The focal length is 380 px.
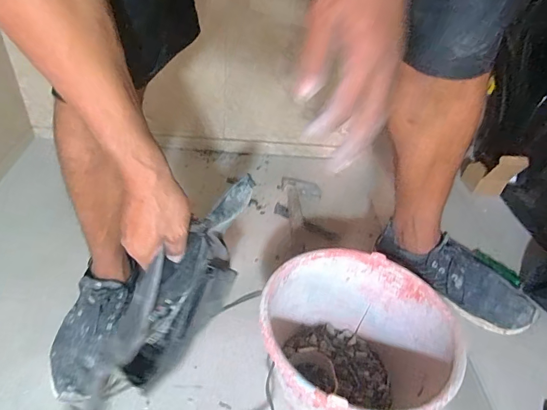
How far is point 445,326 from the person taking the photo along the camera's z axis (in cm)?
59.0

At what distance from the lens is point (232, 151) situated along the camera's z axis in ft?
4.103

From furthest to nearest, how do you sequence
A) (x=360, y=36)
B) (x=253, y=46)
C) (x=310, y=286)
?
(x=253, y=46) → (x=310, y=286) → (x=360, y=36)

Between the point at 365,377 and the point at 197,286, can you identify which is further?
the point at 365,377

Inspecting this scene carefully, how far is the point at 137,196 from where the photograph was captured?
15.57 inches

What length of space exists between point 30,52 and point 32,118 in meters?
0.979

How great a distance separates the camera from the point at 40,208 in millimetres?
926

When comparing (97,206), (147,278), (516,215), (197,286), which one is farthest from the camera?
(516,215)

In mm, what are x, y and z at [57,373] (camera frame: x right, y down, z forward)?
(-348, 273, 593)

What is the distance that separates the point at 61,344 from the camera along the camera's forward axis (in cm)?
63.5

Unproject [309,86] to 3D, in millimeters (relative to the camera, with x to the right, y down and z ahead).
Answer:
(32, -108, 360)

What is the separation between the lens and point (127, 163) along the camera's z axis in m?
0.381

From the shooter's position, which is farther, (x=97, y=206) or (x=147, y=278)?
(x=97, y=206)

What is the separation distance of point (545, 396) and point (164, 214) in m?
0.633

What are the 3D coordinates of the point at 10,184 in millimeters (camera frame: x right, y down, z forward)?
(-688, -53, 992)

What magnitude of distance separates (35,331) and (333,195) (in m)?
0.815

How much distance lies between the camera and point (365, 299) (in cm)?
69.2

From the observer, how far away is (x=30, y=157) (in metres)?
1.063

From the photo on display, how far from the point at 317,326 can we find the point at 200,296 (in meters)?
0.313

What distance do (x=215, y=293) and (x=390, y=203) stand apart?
69.4 centimetres

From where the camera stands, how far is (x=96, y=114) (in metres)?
0.360

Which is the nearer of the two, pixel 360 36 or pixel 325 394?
pixel 360 36

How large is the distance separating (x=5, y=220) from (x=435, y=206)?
93.6 centimetres
